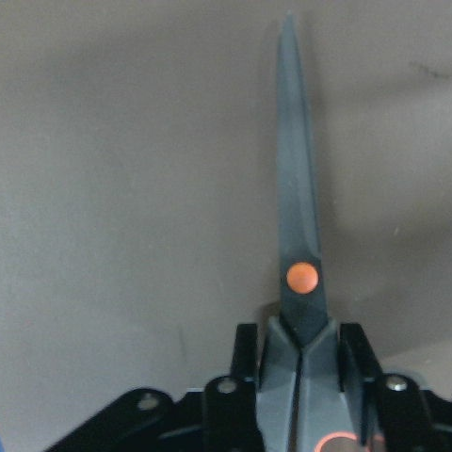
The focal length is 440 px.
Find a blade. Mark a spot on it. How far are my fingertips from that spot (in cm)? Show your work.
Where the fingertips would meet: pixel (298, 383), depth ~ 16.0 cm
Blade: pixel (302, 311), depth ~ 14.6 cm
Ahead = object depth - fingertip depth = 14.6 - 16.0 = -1.4 cm
Right of the fingertips ~ 0.0 cm
Down from the fingertips ~ -3.0 cm
Straight-line distance = sqrt(ahead**2 + right**2 + down**2) = sqrt((-1.4)**2 + 0.0**2 + (-3.0)**2) = 3.3 cm
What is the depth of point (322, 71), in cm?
14.6
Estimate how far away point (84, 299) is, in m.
0.162
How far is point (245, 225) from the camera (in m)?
0.155
